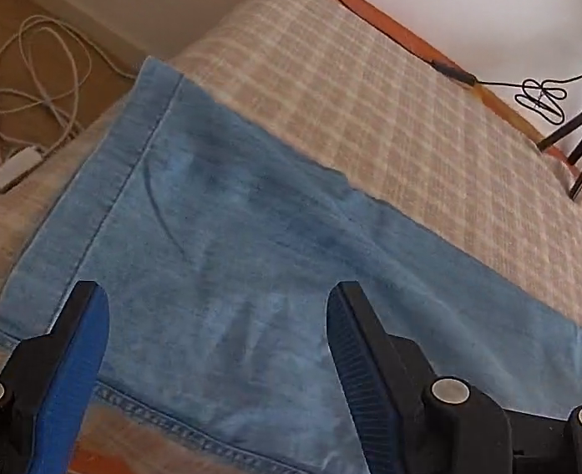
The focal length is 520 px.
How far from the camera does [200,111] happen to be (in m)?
0.366

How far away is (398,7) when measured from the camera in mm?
704

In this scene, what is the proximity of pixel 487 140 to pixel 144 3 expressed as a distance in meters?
0.617

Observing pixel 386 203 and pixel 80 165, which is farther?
pixel 386 203

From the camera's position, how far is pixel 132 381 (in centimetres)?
24.4

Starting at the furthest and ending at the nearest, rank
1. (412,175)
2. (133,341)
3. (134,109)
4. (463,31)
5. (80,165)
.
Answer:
(463,31) > (412,175) > (134,109) > (80,165) > (133,341)

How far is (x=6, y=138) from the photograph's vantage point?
2.186 feet

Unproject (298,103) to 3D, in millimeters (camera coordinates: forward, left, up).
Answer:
(446, -8, 118)

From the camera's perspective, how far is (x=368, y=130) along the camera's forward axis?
0.477 m

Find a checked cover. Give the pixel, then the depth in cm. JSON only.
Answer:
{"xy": [395, 123], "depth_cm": 51.2}

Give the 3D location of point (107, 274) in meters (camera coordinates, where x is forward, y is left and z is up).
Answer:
(0.264, 0.098, -0.022)

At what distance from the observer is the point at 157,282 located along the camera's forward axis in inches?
10.89

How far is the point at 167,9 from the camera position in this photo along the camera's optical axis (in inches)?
31.79

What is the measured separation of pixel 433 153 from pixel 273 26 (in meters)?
0.215

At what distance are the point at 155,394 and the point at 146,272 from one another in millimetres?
69

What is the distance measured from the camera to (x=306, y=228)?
352 mm

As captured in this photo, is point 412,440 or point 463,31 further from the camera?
point 463,31

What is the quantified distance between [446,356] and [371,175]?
0.168m
